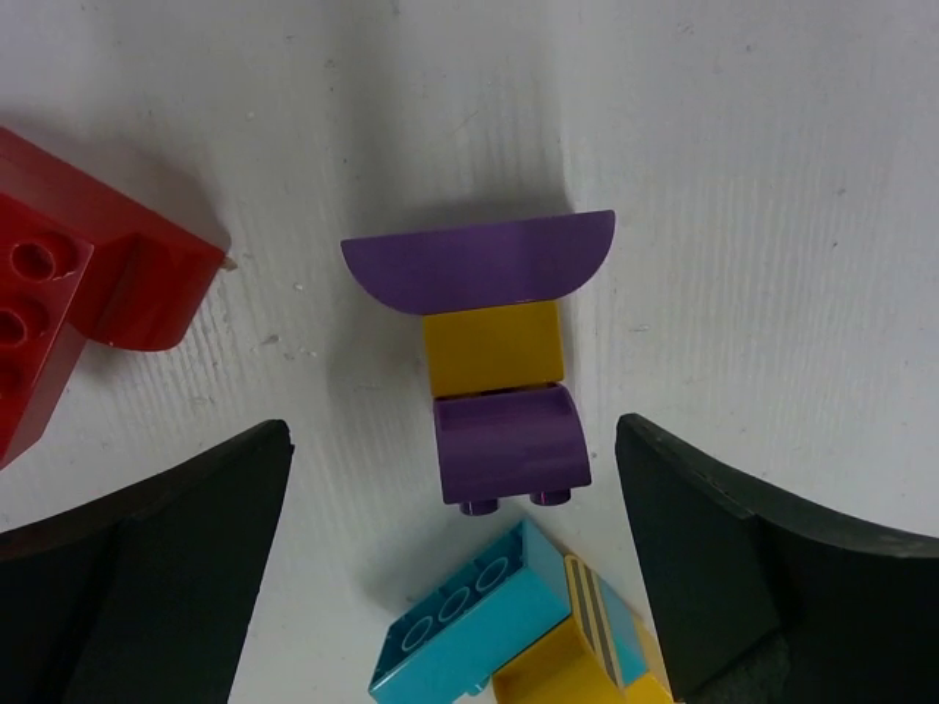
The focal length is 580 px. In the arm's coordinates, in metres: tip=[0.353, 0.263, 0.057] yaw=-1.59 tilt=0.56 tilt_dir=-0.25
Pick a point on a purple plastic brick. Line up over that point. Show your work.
Purple plastic brick: at (471, 267)
Going straight down, the gripper lands at: (452, 430)
Gap right in the image ≈ 0.006 m
Gap up in the image ≈ 0.043 m
Image right, in the arm's axes = (cos(yaw), sin(yaw)) = (cos(-1.59), sin(-1.59)) = (-0.019, -1.000)
Image up, in the arm's axes = (-sin(yaw), cos(yaw)) = (1.000, -0.019)
Move = gap right × image right + gap up × image up = 0.006 × (-0.019, -1.000) + 0.043 × (1.000, -0.019) = (0.043, -0.007) m
New position = tip + move = (0.353, 0.263) + (0.043, -0.007) = (0.396, 0.256) m
Length of the move = √(0.043² + (-0.007)²) = 0.044 m
Lined up to begin with (within 0.02 m)? 0.044 ≥ 0.02, so no
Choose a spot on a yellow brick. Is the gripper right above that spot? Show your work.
Yellow brick: at (506, 345)
Going straight down, the gripper lands at: (452, 430)
Gap right in the image ≈ 0.014 m
Gap up in the image ≈ 0.025 m
Image right, in the arm's axes = (cos(yaw), sin(yaw)) = (cos(-1.59), sin(-1.59)) = (-0.019, -1.000)
Image up, in the arm's axes = (-sin(yaw), cos(yaw)) = (1.000, -0.019)
Move = gap right × image right + gap up × image up = 0.014 × (-0.019, -1.000) + 0.025 × (1.000, -0.019) = (0.025, -0.014) m
New position = tip + move = (0.353, 0.263) + (0.025, -0.014) = (0.378, 0.249) m
Length of the move = √(0.025² + (-0.014)²) = 0.029 m
Lined up (within 0.02 m)? 0.029 ≥ 0.02, so no
